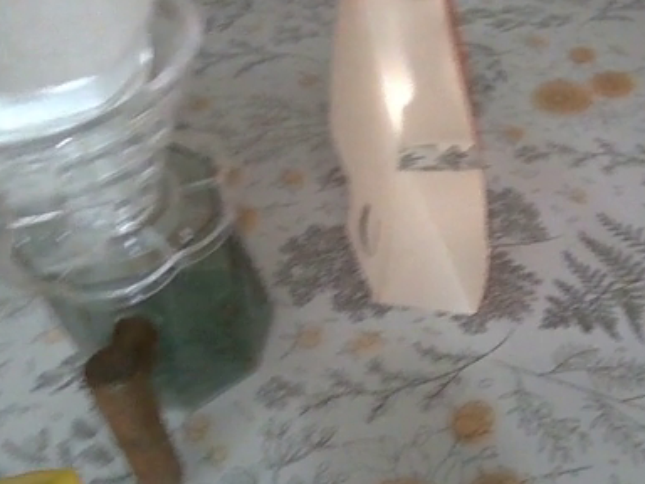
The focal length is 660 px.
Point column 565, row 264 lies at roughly 35 centimeters from the camera.
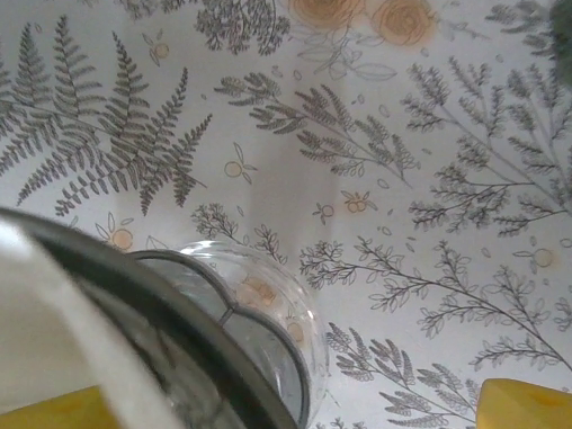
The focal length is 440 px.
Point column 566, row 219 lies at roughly 21 centimeters from the camera.
